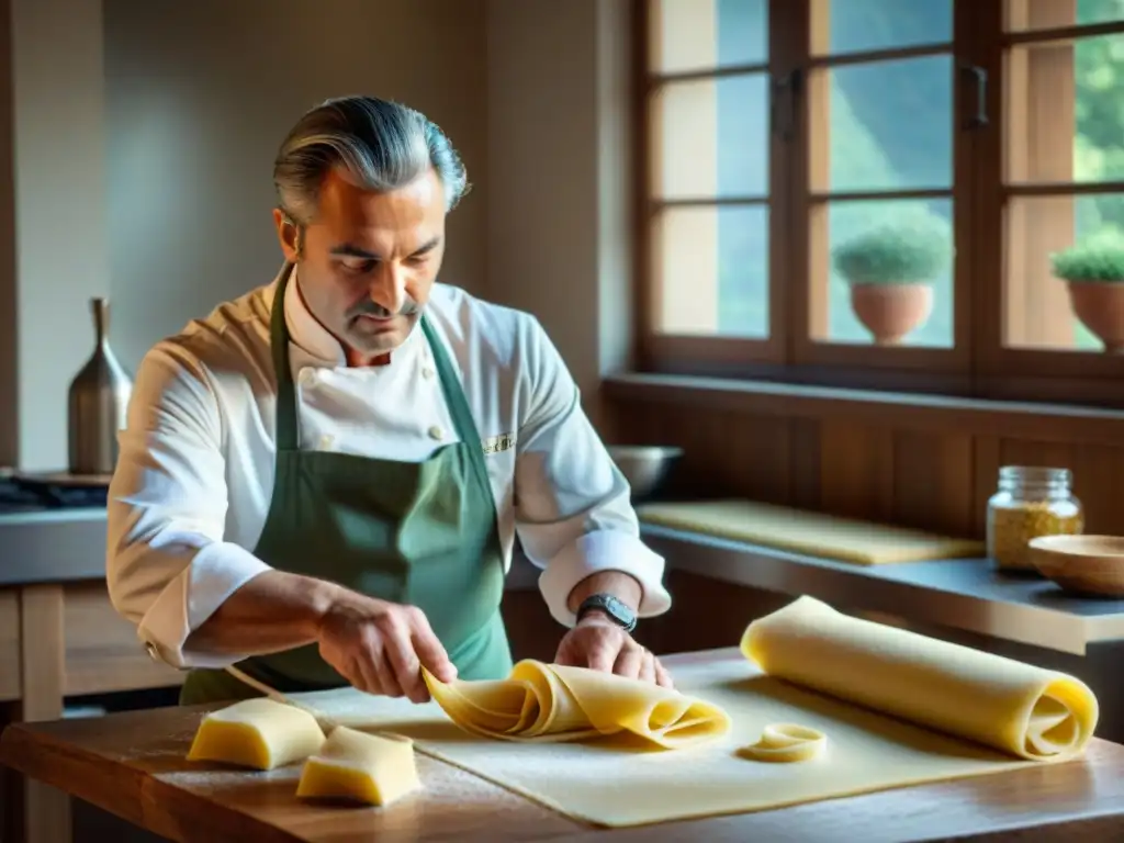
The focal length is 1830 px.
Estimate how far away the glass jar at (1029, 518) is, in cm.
288.7
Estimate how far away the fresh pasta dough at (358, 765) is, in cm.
165.2
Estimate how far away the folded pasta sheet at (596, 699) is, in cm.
187.9
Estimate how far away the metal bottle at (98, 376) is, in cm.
349.0
